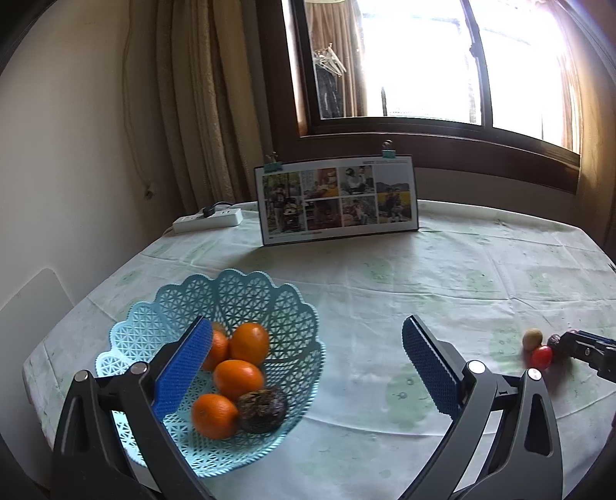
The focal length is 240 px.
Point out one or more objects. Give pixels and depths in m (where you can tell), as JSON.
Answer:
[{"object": "blue basket", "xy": [270, 300], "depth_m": 0.239}, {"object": "loose fruits", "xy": [541, 350]}]

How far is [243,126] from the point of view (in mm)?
728

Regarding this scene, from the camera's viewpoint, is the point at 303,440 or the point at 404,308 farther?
the point at 404,308

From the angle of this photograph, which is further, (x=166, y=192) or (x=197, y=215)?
(x=166, y=192)

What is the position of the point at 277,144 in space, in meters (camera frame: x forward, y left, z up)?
(0.844, 0.108, 0.417)

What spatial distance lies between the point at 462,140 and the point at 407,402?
0.799 meters

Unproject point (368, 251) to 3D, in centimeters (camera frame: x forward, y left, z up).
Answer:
(37.4, -10.1, 0.1)

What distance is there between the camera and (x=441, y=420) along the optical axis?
0.427ft

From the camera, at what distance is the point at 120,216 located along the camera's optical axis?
2.111 feet

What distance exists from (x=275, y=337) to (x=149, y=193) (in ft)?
2.735

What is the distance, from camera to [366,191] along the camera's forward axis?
16.05 inches

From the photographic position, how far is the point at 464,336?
19.8 cm

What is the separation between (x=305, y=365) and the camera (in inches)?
6.68

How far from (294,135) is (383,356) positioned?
81.2 centimetres

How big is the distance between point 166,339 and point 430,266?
1.195ft

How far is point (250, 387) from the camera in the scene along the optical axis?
0.159 metres

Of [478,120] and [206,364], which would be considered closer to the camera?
[206,364]

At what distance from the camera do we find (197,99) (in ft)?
2.136
